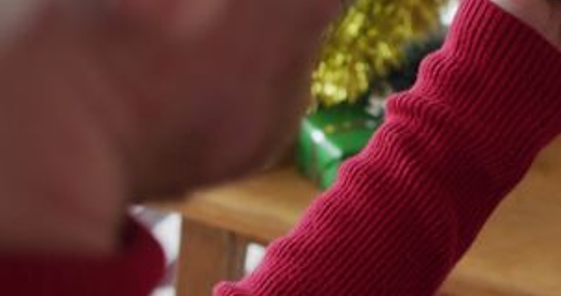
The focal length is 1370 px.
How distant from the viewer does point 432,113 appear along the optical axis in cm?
73

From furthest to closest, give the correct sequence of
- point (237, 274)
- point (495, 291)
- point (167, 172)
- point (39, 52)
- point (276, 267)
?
point (237, 274) → point (495, 291) → point (276, 267) → point (167, 172) → point (39, 52)

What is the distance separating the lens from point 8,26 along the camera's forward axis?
284mm

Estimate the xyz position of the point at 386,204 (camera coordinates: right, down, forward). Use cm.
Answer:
(5, 3, 71)

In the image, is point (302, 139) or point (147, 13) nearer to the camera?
point (147, 13)

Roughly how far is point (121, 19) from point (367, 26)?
28.1 inches

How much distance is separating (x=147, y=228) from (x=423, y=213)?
0.33m

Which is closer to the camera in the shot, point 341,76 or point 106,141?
point 106,141

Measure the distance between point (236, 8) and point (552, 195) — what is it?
0.66m

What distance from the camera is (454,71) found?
74 centimetres

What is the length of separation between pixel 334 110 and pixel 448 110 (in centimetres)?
28

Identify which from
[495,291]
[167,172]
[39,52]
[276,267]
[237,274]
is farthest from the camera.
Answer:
[237,274]

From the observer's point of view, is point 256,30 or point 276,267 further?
point 276,267

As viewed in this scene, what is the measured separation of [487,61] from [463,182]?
68 millimetres

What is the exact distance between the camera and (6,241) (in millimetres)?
330

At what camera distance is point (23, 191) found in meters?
0.32

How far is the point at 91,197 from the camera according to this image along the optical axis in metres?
0.34

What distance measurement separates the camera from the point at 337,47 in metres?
1.00

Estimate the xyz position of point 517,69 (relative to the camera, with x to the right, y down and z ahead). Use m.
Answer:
(0.13, -0.04, 0.74)

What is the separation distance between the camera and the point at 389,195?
0.71 metres

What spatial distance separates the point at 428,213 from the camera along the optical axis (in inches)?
27.9

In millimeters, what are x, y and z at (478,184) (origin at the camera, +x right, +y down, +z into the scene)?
(106, 19, 729)

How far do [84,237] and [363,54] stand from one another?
69cm
